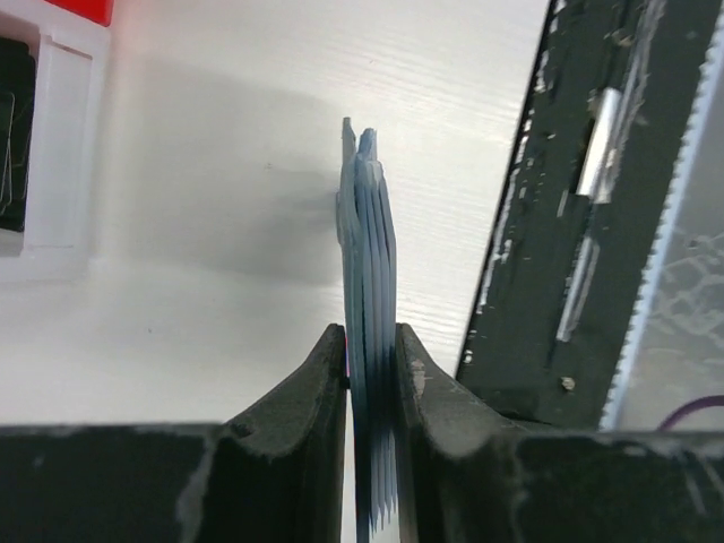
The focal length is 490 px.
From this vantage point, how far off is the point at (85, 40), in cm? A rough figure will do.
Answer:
22 cm
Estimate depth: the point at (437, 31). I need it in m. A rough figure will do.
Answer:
0.28 m
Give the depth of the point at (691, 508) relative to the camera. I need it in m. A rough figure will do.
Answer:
0.03 m
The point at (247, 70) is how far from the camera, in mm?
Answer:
271 mm
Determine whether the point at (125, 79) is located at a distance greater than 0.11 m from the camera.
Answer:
yes
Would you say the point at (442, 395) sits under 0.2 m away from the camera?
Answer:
yes
